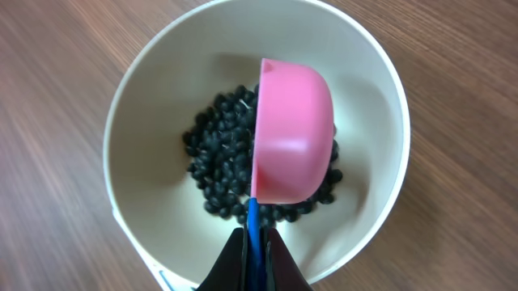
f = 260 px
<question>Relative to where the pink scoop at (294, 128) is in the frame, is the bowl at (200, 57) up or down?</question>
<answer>up</answer>
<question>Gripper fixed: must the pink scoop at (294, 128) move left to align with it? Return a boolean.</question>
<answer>true</answer>
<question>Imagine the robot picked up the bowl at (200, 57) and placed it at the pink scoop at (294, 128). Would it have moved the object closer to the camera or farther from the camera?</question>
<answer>closer</answer>
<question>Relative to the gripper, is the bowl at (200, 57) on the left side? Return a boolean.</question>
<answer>true</answer>
